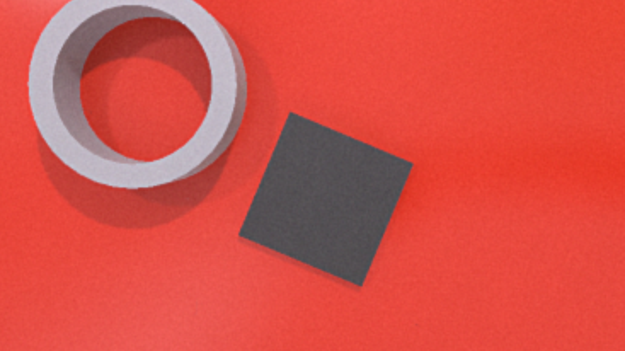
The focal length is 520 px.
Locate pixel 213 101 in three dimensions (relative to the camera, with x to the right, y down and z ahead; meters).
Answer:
(-0.046, -0.036, 0.251)

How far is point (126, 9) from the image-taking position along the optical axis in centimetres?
25.8

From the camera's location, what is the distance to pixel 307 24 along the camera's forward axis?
0.27 meters

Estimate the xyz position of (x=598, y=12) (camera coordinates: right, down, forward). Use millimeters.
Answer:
(150, -85, 254)

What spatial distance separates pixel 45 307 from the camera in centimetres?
29.0

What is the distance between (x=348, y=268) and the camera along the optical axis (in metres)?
0.27

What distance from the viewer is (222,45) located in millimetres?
249

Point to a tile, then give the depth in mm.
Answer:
[326, 198], 269 mm

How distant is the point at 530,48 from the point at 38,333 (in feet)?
0.98

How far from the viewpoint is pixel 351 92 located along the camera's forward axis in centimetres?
26.8

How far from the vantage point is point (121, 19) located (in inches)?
10.69

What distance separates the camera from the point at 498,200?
26.5 cm
